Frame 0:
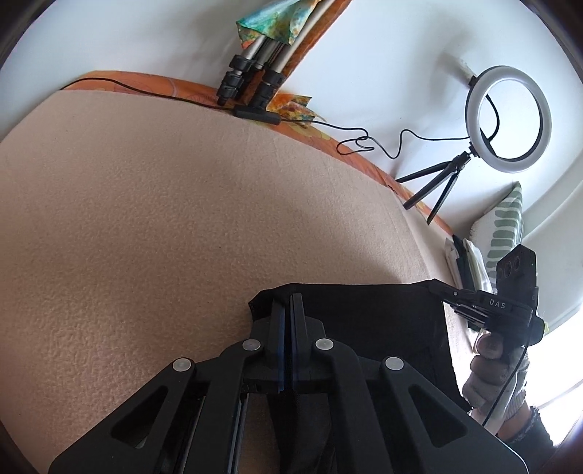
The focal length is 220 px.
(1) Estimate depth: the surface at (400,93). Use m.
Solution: 0.313 meters.
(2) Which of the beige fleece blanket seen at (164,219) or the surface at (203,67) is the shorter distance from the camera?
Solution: The beige fleece blanket seen at (164,219).
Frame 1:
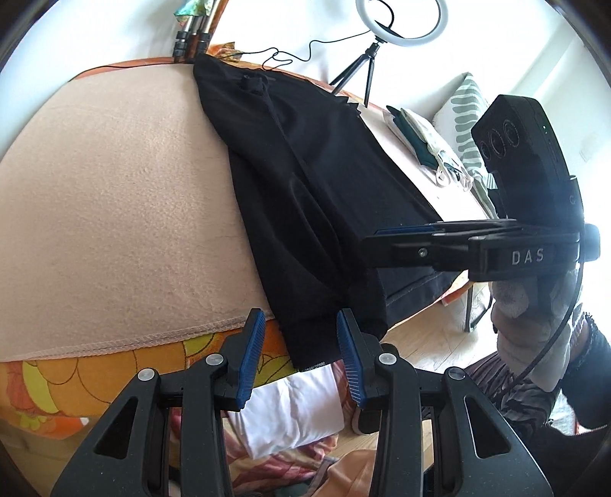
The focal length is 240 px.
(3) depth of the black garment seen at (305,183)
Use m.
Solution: 0.211 meters.
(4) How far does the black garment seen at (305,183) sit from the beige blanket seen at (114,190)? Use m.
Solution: 0.170 meters.
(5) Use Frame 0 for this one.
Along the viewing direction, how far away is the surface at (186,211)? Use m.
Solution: 0.146 meters.
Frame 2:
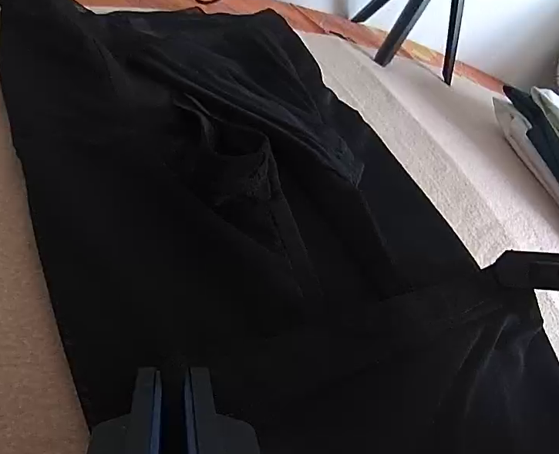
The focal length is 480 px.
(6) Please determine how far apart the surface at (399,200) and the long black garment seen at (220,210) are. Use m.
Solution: 0.127 meters.
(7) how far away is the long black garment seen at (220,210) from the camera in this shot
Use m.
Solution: 0.188 meters.
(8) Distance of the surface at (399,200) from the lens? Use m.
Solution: 0.272 meters.
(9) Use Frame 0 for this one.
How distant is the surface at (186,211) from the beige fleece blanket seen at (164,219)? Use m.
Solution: 0.018 meters.
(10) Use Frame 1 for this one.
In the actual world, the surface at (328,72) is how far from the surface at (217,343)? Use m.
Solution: 0.735 meters.
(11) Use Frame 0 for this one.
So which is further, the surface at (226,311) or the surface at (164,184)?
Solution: The surface at (164,184).
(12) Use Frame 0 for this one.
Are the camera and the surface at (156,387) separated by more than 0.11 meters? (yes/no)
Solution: No.
